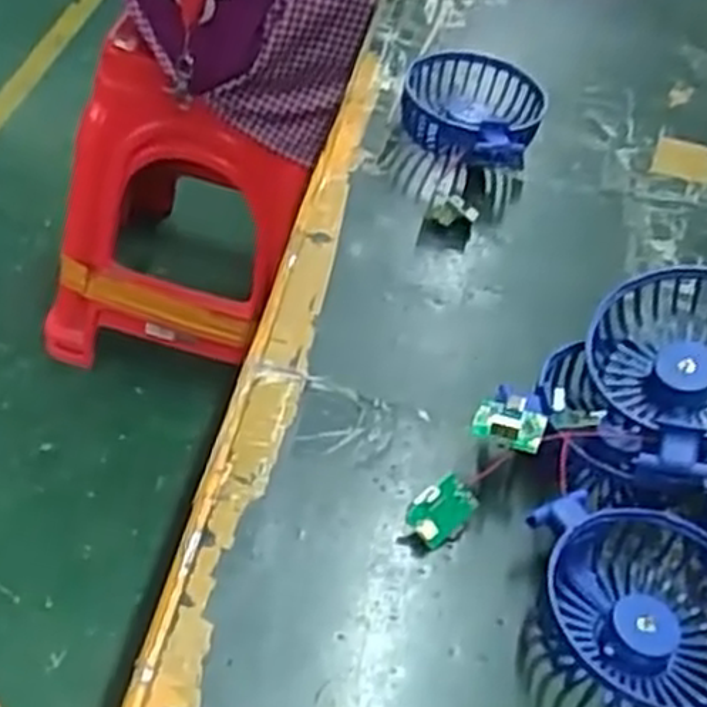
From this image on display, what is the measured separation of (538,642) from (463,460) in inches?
3.53

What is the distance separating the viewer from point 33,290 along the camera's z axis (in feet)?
4.568

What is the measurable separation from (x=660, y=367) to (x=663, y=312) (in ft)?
0.094

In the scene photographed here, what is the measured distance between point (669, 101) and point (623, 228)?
171 millimetres

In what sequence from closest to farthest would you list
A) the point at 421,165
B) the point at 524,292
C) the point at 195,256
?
the point at 524,292 → the point at 421,165 → the point at 195,256

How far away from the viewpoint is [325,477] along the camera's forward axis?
44.2 centimetres

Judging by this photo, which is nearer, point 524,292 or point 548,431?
point 548,431

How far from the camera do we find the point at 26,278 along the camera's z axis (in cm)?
137.9

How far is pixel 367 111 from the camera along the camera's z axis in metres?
0.655

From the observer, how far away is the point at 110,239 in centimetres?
122.1

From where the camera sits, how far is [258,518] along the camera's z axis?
0.422 m

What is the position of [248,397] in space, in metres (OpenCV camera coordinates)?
(-0.050, 0.021, 0.467)

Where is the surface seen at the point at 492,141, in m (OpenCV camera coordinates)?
(0.081, -0.123, 0.599)

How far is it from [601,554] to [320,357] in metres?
0.162

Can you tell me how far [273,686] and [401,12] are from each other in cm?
53.4

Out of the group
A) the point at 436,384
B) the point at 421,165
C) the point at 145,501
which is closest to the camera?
the point at 436,384

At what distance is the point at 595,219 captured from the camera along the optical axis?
59.5cm

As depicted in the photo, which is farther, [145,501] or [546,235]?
[145,501]

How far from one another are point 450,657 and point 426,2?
1.753ft

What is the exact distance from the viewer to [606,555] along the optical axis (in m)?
0.435

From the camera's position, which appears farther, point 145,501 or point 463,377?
point 145,501

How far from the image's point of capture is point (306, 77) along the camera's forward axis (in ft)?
3.414

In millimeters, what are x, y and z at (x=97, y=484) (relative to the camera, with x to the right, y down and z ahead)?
(-327, 167, 1232)
